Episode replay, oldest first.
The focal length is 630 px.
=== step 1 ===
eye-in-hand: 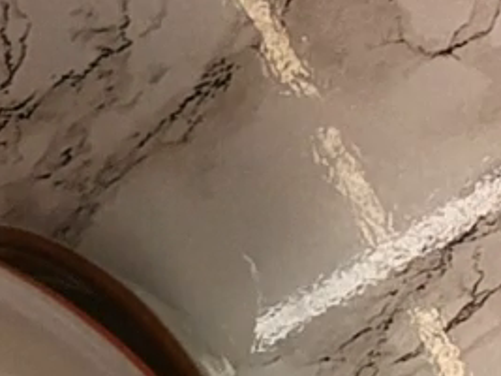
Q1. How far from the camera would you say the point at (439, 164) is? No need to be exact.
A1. 7 inches

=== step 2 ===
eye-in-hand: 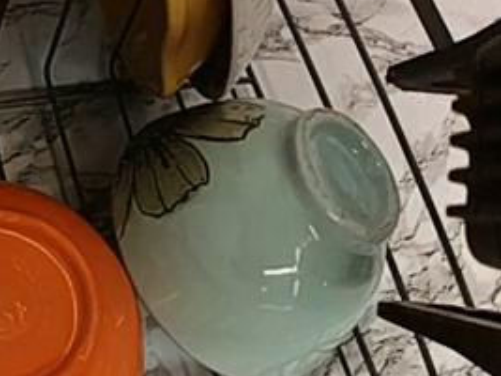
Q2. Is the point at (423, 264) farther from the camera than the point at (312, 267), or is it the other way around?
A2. The point at (423, 264)

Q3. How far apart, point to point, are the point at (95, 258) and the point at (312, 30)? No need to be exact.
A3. 9 inches

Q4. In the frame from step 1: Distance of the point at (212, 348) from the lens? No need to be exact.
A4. 7 inches

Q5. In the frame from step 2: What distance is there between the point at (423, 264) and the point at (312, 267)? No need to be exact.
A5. 6 inches

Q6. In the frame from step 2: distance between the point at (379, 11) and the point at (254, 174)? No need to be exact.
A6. 10 inches

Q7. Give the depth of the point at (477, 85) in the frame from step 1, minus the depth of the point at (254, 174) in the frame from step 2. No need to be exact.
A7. -2 inches

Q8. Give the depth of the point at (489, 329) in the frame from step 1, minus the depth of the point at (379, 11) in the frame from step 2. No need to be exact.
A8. -10 inches

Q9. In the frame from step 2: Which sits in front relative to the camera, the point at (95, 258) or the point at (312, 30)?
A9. The point at (95, 258)

